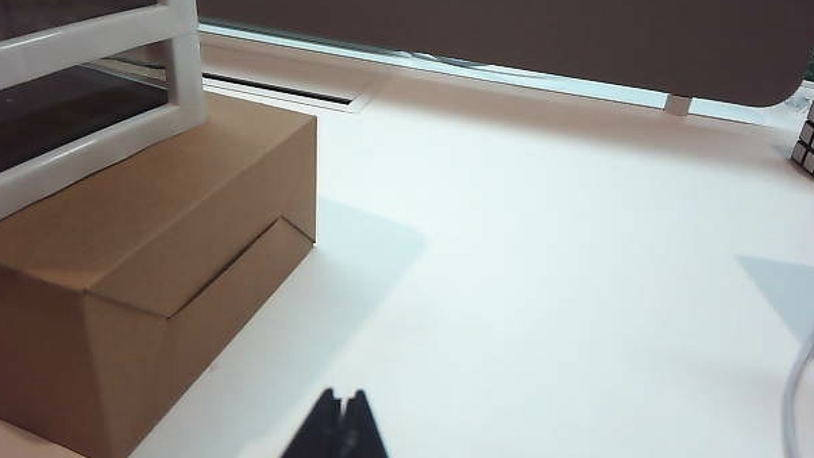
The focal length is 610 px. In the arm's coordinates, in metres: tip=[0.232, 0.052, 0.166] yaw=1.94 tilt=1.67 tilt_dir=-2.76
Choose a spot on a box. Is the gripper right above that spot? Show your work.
Box: pixel (127, 274)
Where the gripper would land: below the picture
Offset right in the picture ≈ -0.089 m
Offset up in the picture ≈ 0.117 m
Picture right, in the arm's axes = (cos(yaw), sin(yaw)) = (cos(1.94), sin(1.94)) = (-0.361, 0.933)
Picture up, in the arm's axes = (-sin(yaw), cos(yaw)) = (-0.933, -0.361)
Move = offset right · picture right + offset up · picture up = -0.089 · (-0.361, 0.933) + 0.117 · (-0.933, -0.361) = (-0.077, -0.125) m
Goal = tip + move = (0.232, 0.052) + (-0.077, -0.125) = (0.155, -0.073) m
Length of the move = √((-0.077)² + (-0.125)²) = 0.147 m
Lined up (within 0.02 m)? 0.147 ≥ 0.02, so no
